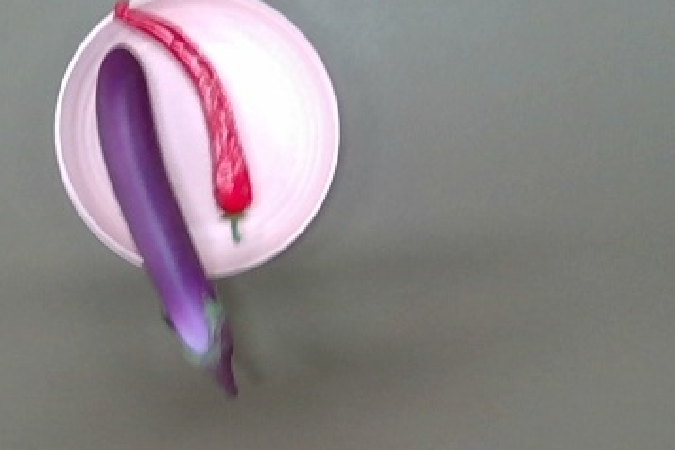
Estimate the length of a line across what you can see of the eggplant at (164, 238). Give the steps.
True size ≈ 22.6 cm
Edges: (104, 57), (209, 371)
Size in the image = sqrt((209 - 104)^2 + (371 - 57)^2) = 331 px
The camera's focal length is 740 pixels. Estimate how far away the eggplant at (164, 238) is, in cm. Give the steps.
Distance from the camera = focal length * true size / size in the image = 740 * 22.6 / 331 = 50.5 cm
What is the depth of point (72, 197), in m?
0.52
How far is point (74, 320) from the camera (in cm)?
56.5
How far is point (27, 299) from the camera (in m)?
0.56
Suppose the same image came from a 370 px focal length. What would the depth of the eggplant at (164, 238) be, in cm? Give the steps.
Distance from the camera = focal length * true size / size in the image = 370 * 22.6 / 331 = 25.3 cm
